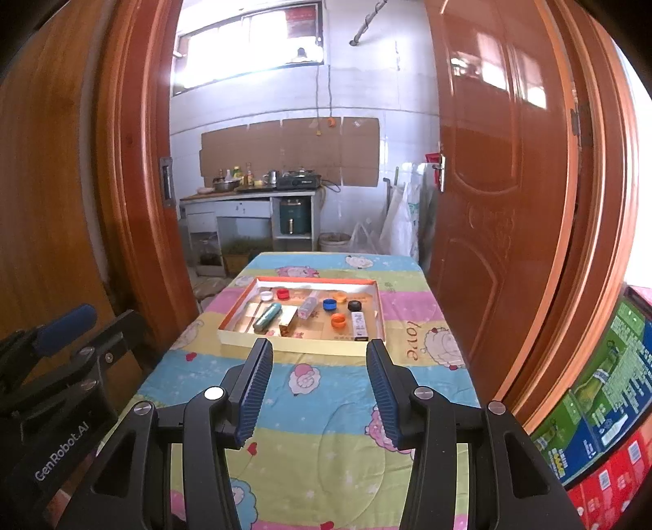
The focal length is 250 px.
Tell me how far into the scene the counter at (249, 196) sits, measured from the camera. Roughly is fine. Say it as you would aloud.
one thousand eight hundred twelve millimetres
Find the distance between the teal tube at (267, 316) and the black cap at (355, 305). Roughly is fine. Say it as you would aloud.
one hundred eighty-two millimetres
I want the one farther from the camera, pixel (379, 192) or the black cap at (355, 305).
pixel (379, 192)
What distance separates the orange cap at (338, 321) from the camera? Roughly is fine. Say it as you would aloud.
four hundred ninety-one millimetres
I'd like to know the distance between the orange cap at (338, 321) and the white cap at (266, 294). Roughly is fine. Say it as you would aloud.
one hundred eighty-four millimetres
